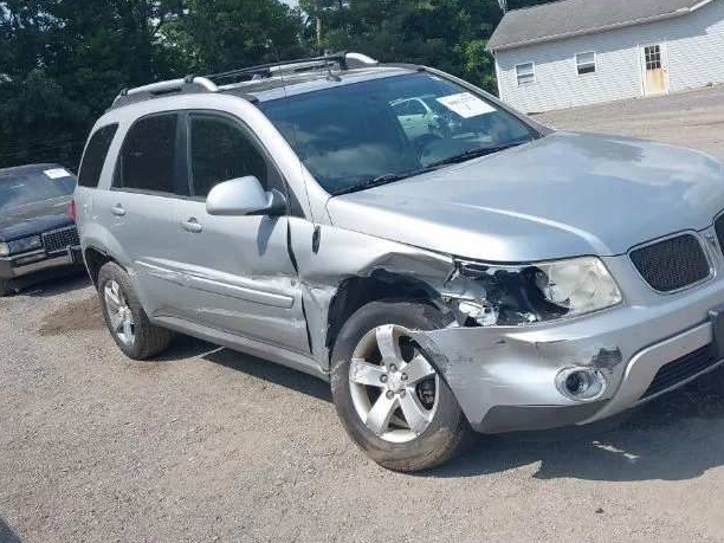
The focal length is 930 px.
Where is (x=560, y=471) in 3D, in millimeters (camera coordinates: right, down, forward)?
(929, 938, 4360)

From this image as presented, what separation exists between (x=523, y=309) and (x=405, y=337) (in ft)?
2.19

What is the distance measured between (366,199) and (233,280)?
115 cm

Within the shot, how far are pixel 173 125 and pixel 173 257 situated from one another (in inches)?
33.2

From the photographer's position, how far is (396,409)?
14.8 feet

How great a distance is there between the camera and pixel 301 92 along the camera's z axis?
5.51 meters

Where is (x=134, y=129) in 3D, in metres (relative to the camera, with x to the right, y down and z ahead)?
(-1.59, -0.99, 6.49)

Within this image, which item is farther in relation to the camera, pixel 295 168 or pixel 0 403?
pixel 0 403

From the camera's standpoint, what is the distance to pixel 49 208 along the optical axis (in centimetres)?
1181

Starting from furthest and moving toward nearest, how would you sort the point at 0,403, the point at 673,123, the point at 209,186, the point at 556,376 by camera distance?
1. the point at 673,123
2. the point at 0,403
3. the point at 209,186
4. the point at 556,376

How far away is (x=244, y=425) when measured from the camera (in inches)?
220

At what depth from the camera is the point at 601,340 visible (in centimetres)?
381

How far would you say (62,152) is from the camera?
3128 cm

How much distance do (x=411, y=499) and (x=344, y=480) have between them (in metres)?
0.44

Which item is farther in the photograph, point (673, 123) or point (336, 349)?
point (673, 123)

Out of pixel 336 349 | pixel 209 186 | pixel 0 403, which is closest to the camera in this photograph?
pixel 336 349

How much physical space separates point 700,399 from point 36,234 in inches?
338

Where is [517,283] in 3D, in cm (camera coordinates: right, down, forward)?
(66, 5, 395)

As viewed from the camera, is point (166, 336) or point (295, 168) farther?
point (166, 336)

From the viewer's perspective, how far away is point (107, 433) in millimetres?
5868

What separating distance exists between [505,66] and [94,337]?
36400 millimetres

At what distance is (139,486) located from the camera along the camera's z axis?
16.3 feet

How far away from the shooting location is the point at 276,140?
200 inches
